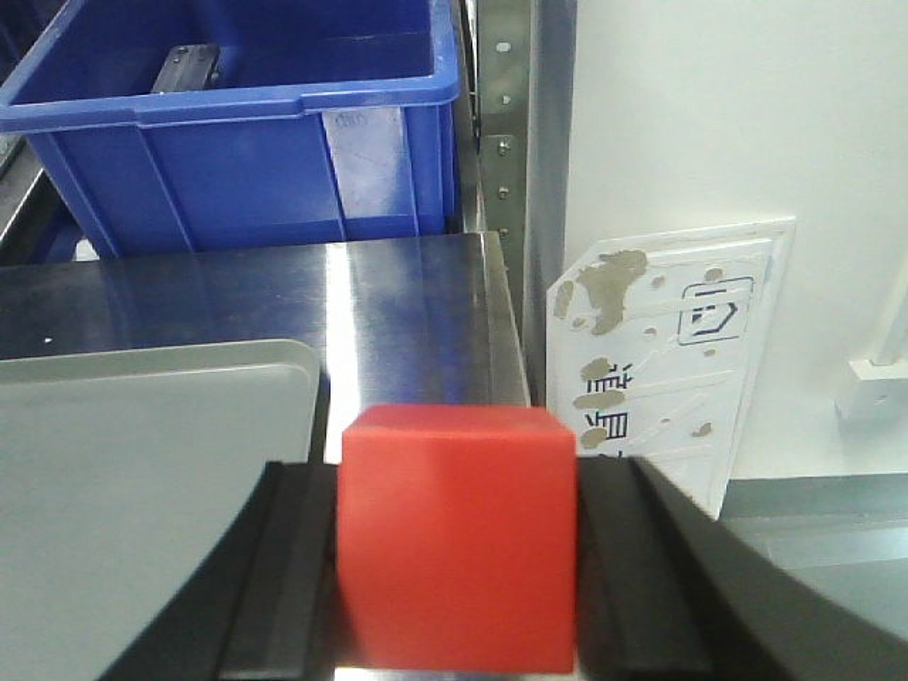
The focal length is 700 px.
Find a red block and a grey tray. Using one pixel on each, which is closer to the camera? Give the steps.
Red block: pixel (457, 532), depth ≈ 9.5 cm
Grey tray: pixel (129, 470), depth ≈ 43.0 cm
Depths: 9.5 < 43.0
Closer: red block
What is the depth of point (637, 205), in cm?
83.9
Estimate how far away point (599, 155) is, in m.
0.779
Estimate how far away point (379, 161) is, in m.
0.566
